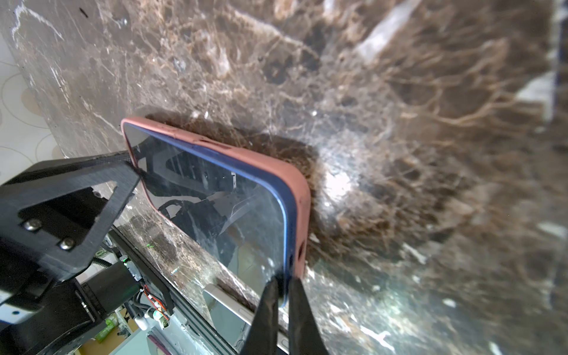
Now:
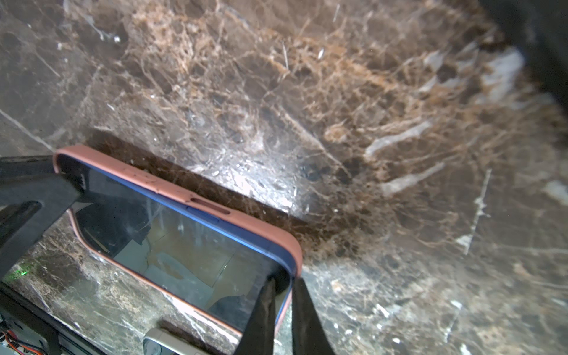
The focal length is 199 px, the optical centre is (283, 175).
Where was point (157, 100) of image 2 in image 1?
[156, 61]
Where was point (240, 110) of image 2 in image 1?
[203, 34]
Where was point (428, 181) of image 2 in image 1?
[428, 4]
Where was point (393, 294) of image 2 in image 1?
[423, 223]
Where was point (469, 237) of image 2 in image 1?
[549, 78]
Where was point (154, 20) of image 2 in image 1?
out of view
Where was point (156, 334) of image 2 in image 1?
[210, 288]
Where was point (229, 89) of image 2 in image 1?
[190, 16]
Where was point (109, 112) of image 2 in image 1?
[139, 91]
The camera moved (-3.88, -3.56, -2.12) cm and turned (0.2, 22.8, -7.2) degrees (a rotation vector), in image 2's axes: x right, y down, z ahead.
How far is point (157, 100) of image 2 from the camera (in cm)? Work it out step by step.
Same point in image 1: (156, 61)
Lens distortion: small, but non-square pixels can throw off triangulation
Estimated depth ≈ 9.8 cm
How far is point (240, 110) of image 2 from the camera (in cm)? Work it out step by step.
Same point in image 1: (203, 34)
Lens distortion: small, but non-square pixels can throw off triangulation
Estimated depth ≈ 8.8 cm
